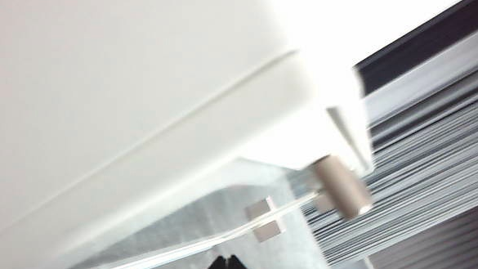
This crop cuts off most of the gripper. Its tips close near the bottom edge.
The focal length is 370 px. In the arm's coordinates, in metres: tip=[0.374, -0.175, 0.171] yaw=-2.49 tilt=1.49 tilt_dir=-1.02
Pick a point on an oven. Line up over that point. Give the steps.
Oven: pixel (123, 102)
Where the gripper would land: below the picture
Offset right in the picture ≈ -0.061 m
Offset up in the picture ≈ -0.006 m, ignoring height (the point only appears above the landing spot because of the viewpoint)
Picture right, in the arm's axes = (cos(yaw), sin(yaw)) = (cos(-2.49), sin(-2.49)) = (-0.795, -0.606)
Picture up, in the arm's axes = (-sin(yaw), cos(yaw)) = (0.606, -0.795)
Move = offset right × picture right + offset up × picture up = -0.061 × (-0.795, -0.606) + (-0.006) × (0.606, -0.795) = (0.045, 0.042) m
Goal = tip + move = (0.374, -0.175) + (0.045, 0.042) = (0.419, -0.133) m
Distance to move = √(0.045² + 0.042²) = 0.062 m
Lined up before moving (within 0.02 m)? 0.062 ≥ 0.02, so no
